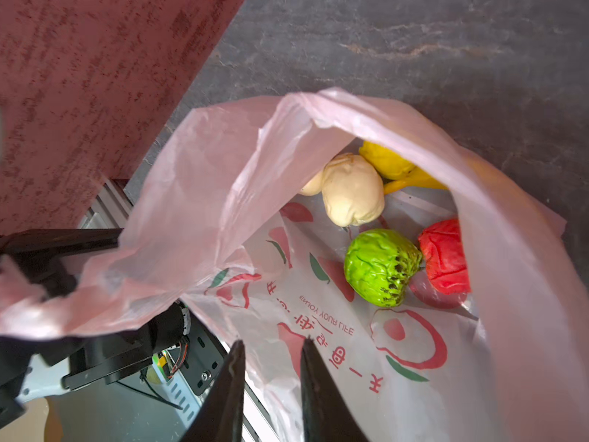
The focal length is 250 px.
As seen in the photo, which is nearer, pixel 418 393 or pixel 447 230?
pixel 418 393

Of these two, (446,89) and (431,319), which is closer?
(431,319)

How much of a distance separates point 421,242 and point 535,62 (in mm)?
221

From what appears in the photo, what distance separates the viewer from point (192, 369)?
0.347m

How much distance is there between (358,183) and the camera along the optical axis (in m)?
0.261

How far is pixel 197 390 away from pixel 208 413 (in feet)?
1.147

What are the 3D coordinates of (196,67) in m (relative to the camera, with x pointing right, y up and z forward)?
(-0.202, 0.293, 0.481)

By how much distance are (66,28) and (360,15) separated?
1.330 ft

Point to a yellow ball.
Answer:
(384, 160)

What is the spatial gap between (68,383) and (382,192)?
1.200 feet

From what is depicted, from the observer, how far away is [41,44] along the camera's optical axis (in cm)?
29.2

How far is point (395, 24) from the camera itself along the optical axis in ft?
1.094

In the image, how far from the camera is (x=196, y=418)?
0.061 metres

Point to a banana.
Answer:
(413, 183)

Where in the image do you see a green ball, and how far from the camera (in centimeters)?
(380, 268), 24.4 centimeters

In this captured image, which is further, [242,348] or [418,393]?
[418,393]

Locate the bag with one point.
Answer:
[225, 172]

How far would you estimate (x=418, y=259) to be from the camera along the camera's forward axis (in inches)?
10.00

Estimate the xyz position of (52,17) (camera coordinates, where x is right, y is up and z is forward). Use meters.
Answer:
(-0.318, 0.250, 0.286)

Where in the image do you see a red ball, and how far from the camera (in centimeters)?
[445, 256], 23.4 centimeters

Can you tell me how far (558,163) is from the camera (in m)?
0.269

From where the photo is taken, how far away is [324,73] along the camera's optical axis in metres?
0.355
